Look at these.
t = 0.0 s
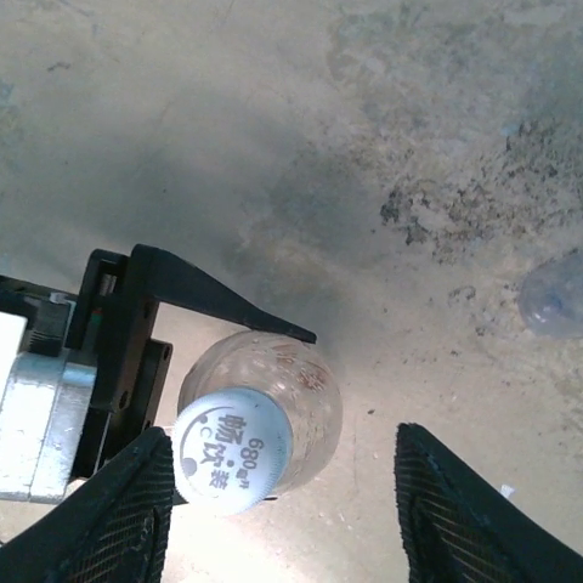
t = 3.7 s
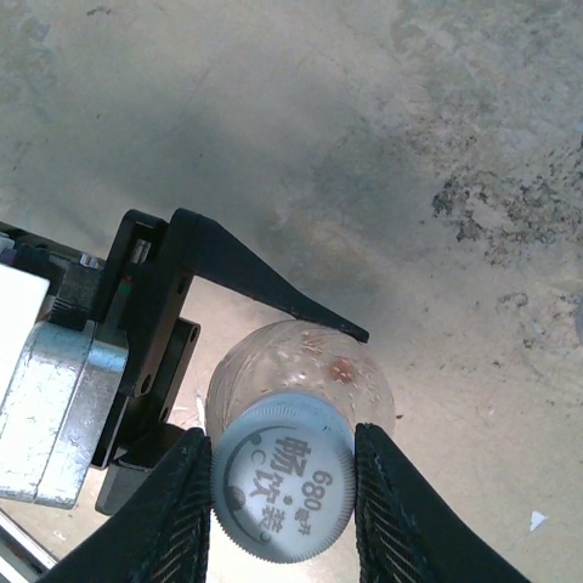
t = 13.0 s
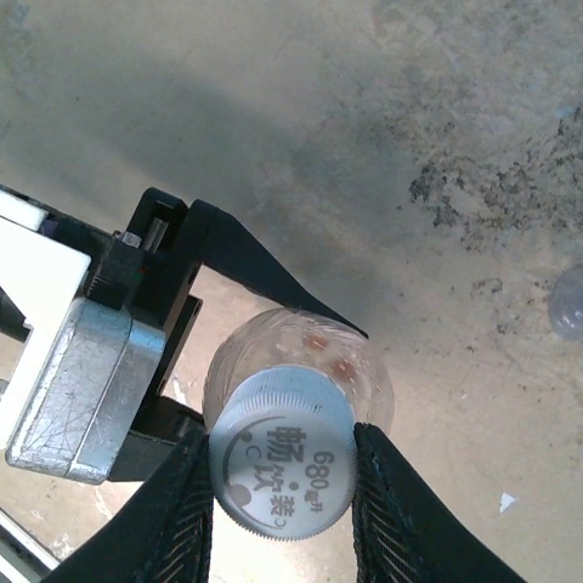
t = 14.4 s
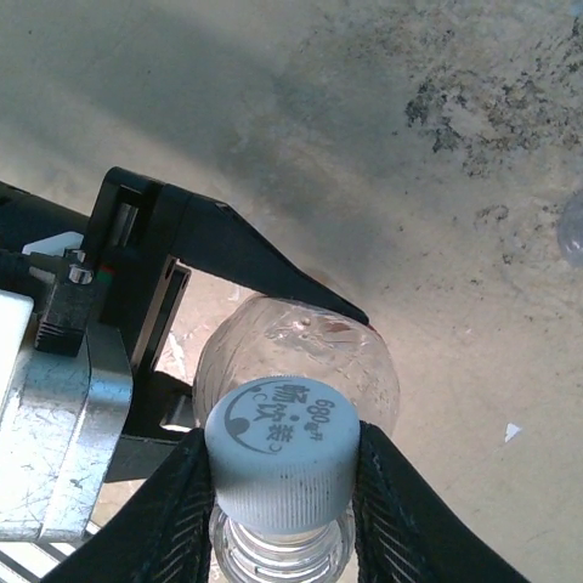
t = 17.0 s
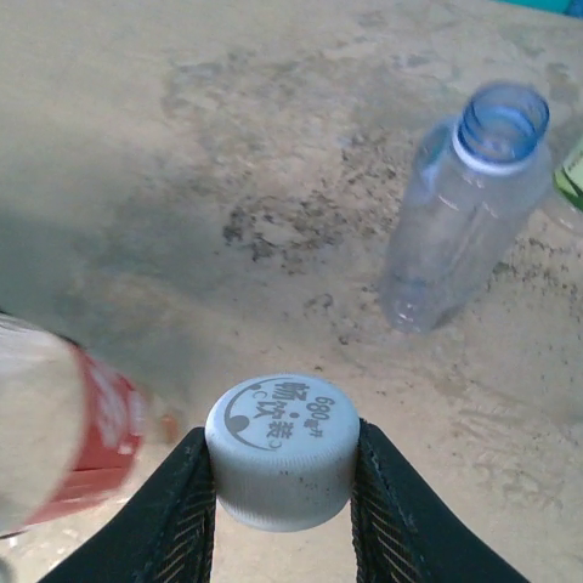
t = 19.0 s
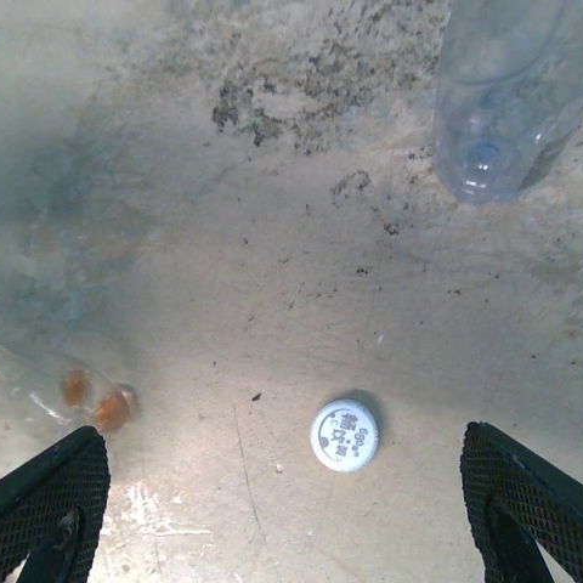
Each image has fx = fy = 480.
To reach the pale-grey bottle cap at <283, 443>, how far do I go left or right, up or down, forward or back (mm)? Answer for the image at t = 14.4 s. left by 0; up by 10; back by 8
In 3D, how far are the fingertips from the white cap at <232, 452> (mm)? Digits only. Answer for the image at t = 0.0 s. 28
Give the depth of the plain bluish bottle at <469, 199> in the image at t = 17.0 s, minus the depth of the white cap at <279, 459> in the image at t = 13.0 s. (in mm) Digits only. 99
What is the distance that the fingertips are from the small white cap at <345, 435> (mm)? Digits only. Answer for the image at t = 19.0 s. 114
